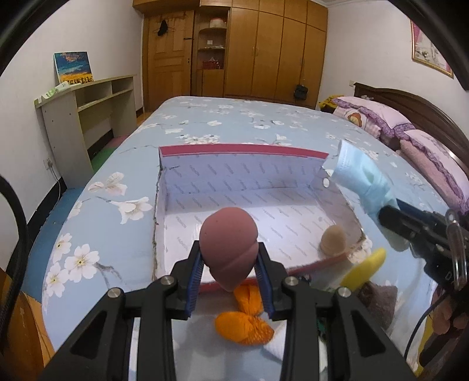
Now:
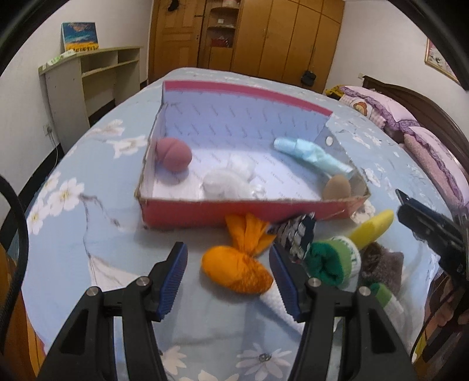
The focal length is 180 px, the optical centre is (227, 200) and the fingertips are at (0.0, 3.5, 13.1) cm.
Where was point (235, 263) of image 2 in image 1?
[242, 325]
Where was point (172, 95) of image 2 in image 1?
[169, 160]
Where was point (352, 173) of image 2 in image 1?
[348, 218]
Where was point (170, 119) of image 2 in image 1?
[171, 181]
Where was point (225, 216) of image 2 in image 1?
[231, 289]
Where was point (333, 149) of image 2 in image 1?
[330, 191]
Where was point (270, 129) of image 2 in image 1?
[268, 179]
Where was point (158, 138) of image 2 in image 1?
[162, 206]
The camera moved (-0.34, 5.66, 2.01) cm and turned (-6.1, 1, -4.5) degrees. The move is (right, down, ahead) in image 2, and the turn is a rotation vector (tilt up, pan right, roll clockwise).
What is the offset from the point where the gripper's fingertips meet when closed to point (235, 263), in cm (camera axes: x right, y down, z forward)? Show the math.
Match in image 1: (242, 325)
Lens distortion: too large to triangulate
Depth ≈ 13.3 cm
Right of the camera ≈ 0.7 cm
Down from the camera ≈ 4.9 cm
Offset = (right, down, depth) − fingertips = (0.7, 4.9, 13.3) − (0.0, 3.5, 13.1) = (0.7, 1.4, 0.2) cm
If I closed now, would that point be between the fingertips? maybe
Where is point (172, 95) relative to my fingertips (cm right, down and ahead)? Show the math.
Match in image 1: (169, 160)
Lens distortion: too large to triangulate
Depth ≈ 20.5 cm
Right of the camera ≈ -7.4 cm
Down from the camera ≈ -14.2 cm
Offset = (right, down, depth) − fingertips = (-7.4, -14.2, 20.5) − (0.0, 3.5, 13.1) = (-7.4, -17.7, 7.4) cm
If I closed now, would that point be between the fingertips? no
